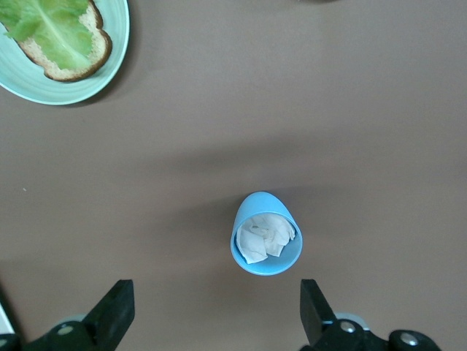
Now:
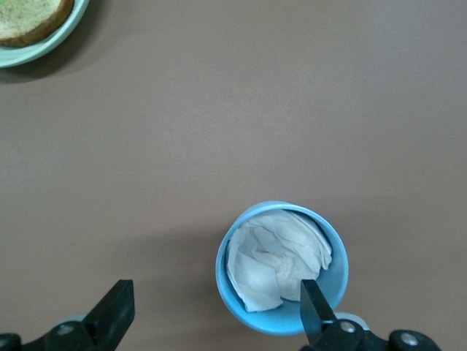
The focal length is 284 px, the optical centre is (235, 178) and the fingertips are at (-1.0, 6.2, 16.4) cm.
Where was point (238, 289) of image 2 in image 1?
[242, 252]
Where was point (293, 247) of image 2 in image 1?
[274, 226]
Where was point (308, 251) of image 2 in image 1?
[283, 228]
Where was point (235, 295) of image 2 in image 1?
[240, 254]
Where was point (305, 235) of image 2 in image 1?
[281, 221]
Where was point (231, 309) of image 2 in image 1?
[237, 262]
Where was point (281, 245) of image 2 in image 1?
[267, 224]
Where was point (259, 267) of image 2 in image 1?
[254, 236]
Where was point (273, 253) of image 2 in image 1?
[263, 228]
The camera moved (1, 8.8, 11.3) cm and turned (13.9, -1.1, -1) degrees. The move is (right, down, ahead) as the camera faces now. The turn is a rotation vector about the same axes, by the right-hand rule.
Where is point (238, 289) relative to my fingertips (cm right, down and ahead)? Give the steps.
Same point in image 1: (242, 252)
Lens distortion: small
Corrected for the turn = (242, 252) rotated by (-13.9, 1.1, 1) degrees = (246, 332)
Disparity in y = 332 - 289 = 43 px
Pixels from centre = 332 - 178 = 154 px
Depth = (focal length * move down - pixels from centre * move ahead) / disparity = (284 * 8.8 - 154 * 11.3) / 43 = (2499.2 - 1740.2) / 43 = 759 / 43 = 17.7 cm
Right of the camera = (x - centre x) * depth / focal length = (238 - 235) * 17.7 / 284 = 0.2 cm
Down from the camera = (y - centre y) * depth / focal length = (289 - 178) * 17.7 / 284 = 6.9 cm
From the fingertips = (right, down, depth) - fingertips = (0.2, 6.9, 17.7) - (-1.0, 6.2, 16.4) = (1.2, 0.7, 1.3) cm
Between the fingers? maybe
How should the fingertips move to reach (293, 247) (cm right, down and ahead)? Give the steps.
Same point in image 1: (274, 226)
Lens distortion: small
Corrected for the turn = (274, 226) rotated by (-13.9, 1.1, 1) degrees = (281, 303)
Disparity in y = 303 - 247 = 56 px
Pixels from centre = 303 - 178 = 125 px
Depth = (focal length * move down - pixels from centre * move ahead) / disparity = (284 * 8.8 - 125 * 11.3) / 56 = (2499.2 - 1412.5) / 56 = 1086.7 / 56 = 19.4 cm
Right of the camera = (x - centre x) * depth / focal length = (293 - 235) * 19.4 / 284 = 4.0 cm
Down from the camera = (y - centre y) * depth / focal length = (247 - 178) * 19.4 / 284 = 4.7 cm
From the fingertips = (right, down, depth) - fingertips = (4.0, 4.7, 19.4) - (-1.0, 6.2, 16.4) = (5.0, -1.5, 3.0) cm
Between the fingers? no
